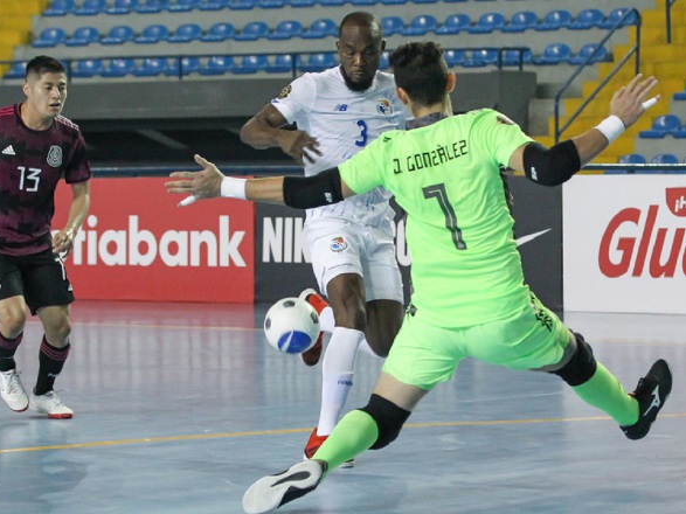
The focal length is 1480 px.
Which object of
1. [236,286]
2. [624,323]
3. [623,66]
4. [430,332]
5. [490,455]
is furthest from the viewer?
[623,66]

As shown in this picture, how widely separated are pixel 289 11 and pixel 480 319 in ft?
64.2

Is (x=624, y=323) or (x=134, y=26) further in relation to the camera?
(x=134, y=26)

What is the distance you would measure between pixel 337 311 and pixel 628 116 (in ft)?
7.60

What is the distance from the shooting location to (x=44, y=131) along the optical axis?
9008 millimetres

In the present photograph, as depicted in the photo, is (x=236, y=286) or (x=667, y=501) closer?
(x=667, y=501)

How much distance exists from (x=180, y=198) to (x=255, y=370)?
6865mm

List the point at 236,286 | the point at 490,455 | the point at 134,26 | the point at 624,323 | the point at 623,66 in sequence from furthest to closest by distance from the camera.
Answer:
the point at 134,26, the point at 623,66, the point at 236,286, the point at 624,323, the point at 490,455

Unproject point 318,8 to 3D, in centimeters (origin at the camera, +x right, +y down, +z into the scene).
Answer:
(-40, -409, 2440)

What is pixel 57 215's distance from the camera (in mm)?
18937

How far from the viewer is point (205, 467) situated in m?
7.13

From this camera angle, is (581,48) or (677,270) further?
(581,48)

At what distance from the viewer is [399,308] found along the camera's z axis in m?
7.76

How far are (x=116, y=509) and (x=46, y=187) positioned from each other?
10.8 ft

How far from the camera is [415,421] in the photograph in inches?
341

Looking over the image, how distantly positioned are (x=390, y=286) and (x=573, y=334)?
1795 millimetres

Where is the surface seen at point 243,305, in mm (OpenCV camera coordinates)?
(-1178, 575, 17573)

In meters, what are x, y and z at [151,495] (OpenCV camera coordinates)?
(-0.83, 1.04, 6.43)

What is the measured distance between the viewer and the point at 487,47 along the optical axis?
22.0 m

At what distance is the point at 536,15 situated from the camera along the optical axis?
22716mm

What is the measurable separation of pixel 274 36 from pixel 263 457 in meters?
17.5

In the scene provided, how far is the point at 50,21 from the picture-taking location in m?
26.6

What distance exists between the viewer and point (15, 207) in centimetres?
891
